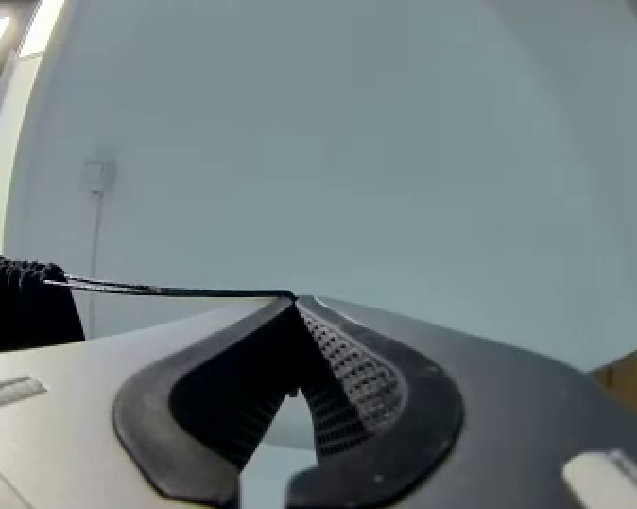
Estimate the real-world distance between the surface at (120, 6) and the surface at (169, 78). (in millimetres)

395

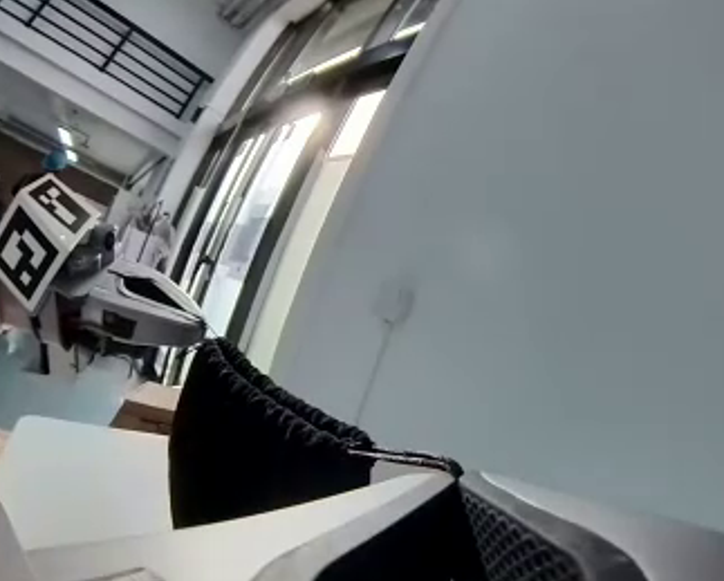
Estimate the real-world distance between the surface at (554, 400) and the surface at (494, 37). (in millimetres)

1082

